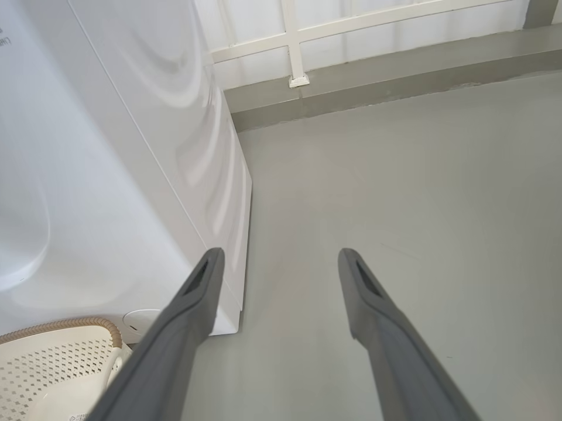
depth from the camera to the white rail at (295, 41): 898 millimetres
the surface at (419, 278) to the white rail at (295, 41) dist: 787 millimetres
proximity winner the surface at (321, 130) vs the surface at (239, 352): The surface at (239, 352)
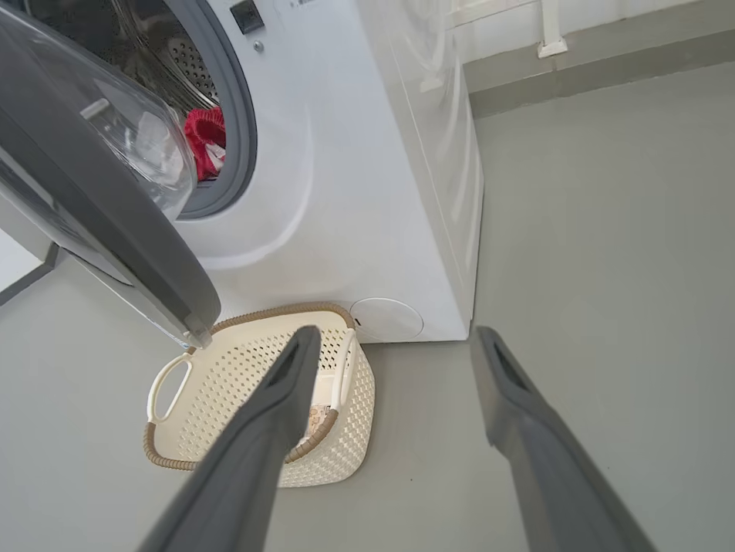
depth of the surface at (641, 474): 364 millimetres
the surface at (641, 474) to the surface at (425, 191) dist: 360 millimetres
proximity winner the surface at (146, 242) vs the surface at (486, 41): The surface at (146, 242)
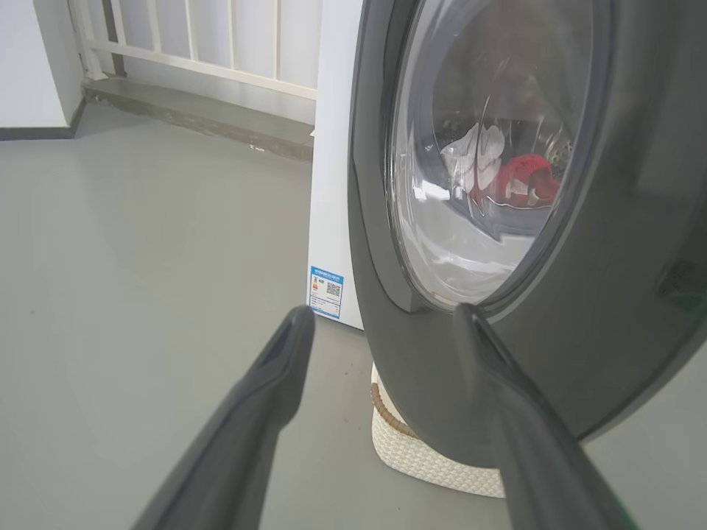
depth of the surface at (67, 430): 516 millimetres
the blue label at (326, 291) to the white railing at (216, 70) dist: 913 millimetres
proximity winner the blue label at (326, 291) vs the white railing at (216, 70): The blue label
